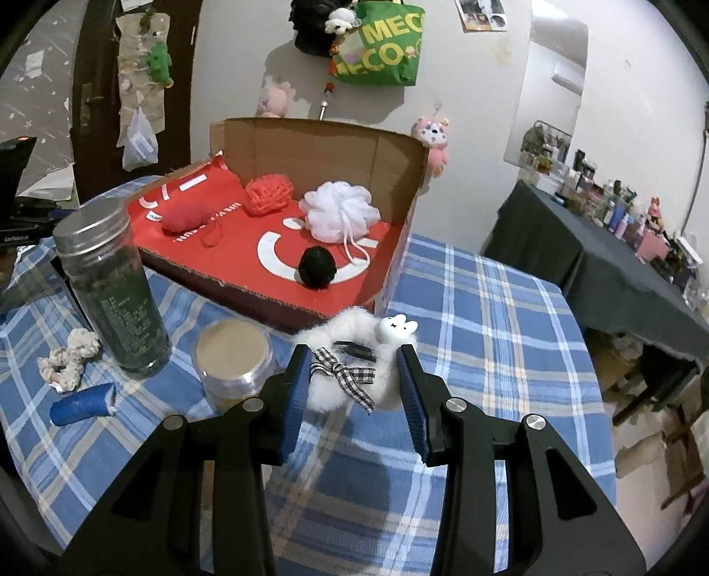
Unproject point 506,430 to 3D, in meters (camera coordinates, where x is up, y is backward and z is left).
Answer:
(-0.046, -0.066, -0.047)

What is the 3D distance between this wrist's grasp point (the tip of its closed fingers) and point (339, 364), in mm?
14

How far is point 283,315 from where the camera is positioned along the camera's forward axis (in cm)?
20.1

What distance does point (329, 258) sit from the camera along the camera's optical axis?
26.6 centimetres

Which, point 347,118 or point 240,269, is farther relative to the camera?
point 347,118

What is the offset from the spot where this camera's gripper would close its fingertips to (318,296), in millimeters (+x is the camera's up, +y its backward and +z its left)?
(23, -132, 33)

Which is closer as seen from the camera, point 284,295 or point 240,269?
point 284,295

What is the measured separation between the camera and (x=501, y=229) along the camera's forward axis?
1070mm

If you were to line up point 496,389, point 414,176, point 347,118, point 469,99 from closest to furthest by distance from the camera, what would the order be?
point 496,389, point 414,176, point 469,99, point 347,118

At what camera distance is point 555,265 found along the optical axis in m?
0.58

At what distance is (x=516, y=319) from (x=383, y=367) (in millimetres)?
239

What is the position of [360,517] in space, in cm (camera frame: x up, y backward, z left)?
(-13.4, -11.3, -0.4)

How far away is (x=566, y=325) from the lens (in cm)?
26.2

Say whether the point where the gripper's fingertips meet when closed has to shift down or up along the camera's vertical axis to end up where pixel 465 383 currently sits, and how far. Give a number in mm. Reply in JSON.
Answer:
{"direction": "down", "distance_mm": 47}

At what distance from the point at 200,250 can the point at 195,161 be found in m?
1.60

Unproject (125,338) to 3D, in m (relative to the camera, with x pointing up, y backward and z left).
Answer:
(-0.038, -0.135, 0.153)

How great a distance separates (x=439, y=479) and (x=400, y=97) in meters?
1.25

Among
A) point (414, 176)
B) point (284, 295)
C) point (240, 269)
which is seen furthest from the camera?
point (414, 176)

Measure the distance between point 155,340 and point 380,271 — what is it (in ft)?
0.76

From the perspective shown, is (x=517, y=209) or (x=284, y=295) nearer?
(x=284, y=295)

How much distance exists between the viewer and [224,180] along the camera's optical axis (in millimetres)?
422

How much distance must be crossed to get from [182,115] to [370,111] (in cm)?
114.5

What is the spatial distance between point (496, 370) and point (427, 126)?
3.389ft

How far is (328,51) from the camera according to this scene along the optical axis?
0.81 m

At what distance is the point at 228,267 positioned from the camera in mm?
276

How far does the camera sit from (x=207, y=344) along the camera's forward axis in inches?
4.47

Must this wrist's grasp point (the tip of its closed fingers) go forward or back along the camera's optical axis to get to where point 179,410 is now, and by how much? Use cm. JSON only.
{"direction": "forward", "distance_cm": 1.9}
